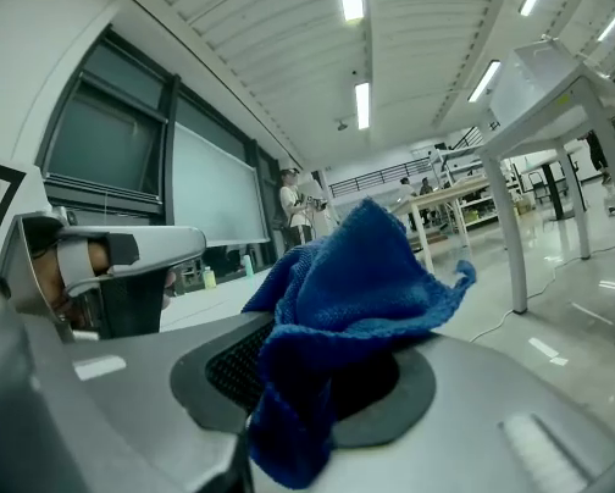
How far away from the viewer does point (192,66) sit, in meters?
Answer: 1.183 meters or so.
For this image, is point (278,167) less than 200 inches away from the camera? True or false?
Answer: true
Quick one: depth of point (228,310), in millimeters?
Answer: It's 1278 millimeters away.
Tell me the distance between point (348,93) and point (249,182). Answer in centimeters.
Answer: It's about 214.0 centimeters.
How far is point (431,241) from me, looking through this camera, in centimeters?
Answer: It's roughly 321.9 centimeters from the lens.
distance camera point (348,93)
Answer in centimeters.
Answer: It's 230.7 centimeters away.
